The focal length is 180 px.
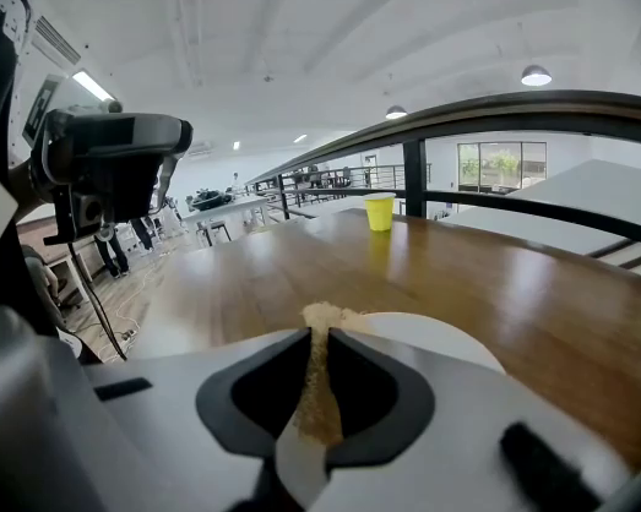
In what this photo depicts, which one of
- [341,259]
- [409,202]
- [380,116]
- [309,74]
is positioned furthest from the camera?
[380,116]

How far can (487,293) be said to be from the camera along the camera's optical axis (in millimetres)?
165

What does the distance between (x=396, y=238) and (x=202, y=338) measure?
1.170 feet

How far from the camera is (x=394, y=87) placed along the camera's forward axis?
3.443 metres

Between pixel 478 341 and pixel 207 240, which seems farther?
pixel 207 240

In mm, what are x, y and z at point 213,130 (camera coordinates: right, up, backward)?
(-2623, 3008, -3522)

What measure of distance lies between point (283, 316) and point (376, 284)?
0.119 meters

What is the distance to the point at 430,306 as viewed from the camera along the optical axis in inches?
6.80

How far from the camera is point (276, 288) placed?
0.252 metres

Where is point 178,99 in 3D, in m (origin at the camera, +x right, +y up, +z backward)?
(-3.047, 3.226, -2.508)

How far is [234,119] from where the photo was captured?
11.360 ft

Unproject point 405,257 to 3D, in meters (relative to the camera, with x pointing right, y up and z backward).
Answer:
(0.133, -0.004, -0.276)

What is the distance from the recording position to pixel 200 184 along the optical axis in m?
4.645

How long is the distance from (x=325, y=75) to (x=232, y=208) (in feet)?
13.639

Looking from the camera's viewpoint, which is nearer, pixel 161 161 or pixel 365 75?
pixel 161 161

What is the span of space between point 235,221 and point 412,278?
11.457ft

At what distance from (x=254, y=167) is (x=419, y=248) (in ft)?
18.538

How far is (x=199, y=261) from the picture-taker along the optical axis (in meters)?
0.392

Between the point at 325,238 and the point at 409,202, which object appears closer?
the point at 325,238

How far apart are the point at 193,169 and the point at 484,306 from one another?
20.937 ft

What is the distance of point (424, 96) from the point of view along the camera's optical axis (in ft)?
11.672

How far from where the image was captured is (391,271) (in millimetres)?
248

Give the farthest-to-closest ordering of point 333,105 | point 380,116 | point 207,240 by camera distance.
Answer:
point 380,116, point 333,105, point 207,240
